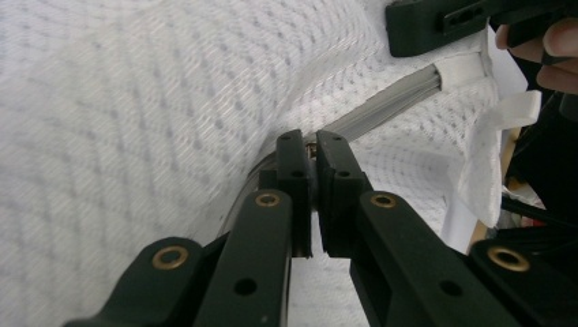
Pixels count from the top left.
- How far away does the zipper at (391, 105) sit from the point where this was shot?
- 0.138 m
- Is the point at (94, 297) more in the foreground than the point at (329, 112)? (Y/N)
- Y
- The point at (375, 304) and the point at (48, 102): distance?
- 0.111 m
- depth of the point at (48, 102)
- 0.092 m
- In three-dimensional space, how far apart are the zipper at (391, 105) and the point at (535, 26)?
- 0.090 m
- Can you tell if the point at (535, 26) is more than 0.07 m away from the camera? (Y/N)
- Y
